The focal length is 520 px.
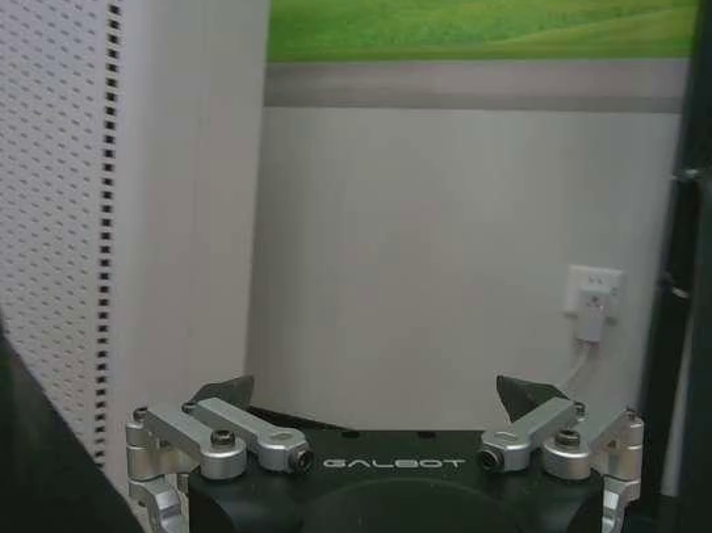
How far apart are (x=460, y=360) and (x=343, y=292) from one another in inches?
10.24

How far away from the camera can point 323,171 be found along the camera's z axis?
1017 mm

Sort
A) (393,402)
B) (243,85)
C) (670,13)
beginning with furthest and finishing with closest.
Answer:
(393,402) → (670,13) → (243,85)

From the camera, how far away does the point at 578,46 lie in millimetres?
856

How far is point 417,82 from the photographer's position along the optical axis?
3.099ft

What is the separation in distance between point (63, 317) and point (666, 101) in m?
0.915

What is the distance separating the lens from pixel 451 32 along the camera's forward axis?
918 millimetres

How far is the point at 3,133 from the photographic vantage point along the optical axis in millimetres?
546

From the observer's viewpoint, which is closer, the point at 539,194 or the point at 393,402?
the point at 539,194

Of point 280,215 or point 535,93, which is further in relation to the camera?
point 280,215

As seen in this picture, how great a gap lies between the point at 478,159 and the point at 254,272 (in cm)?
50.7

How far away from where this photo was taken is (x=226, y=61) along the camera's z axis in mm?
651

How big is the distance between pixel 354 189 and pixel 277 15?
38.2 centimetres

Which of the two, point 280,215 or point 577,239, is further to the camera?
point 280,215

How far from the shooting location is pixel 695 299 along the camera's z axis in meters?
0.595

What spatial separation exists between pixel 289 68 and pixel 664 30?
0.655 metres

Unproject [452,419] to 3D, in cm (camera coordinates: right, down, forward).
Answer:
(18.2, 28.9, 97.3)

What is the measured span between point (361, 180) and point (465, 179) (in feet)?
0.646

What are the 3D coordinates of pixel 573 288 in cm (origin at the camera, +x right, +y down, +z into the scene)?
(37.3, 3.7, 88.6)

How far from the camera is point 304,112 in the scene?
1018 mm

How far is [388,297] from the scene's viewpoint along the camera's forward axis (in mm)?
997

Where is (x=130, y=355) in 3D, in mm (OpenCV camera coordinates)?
(-242, 95, 549)

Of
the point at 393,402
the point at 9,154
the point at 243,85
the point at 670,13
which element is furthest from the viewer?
the point at 393,402
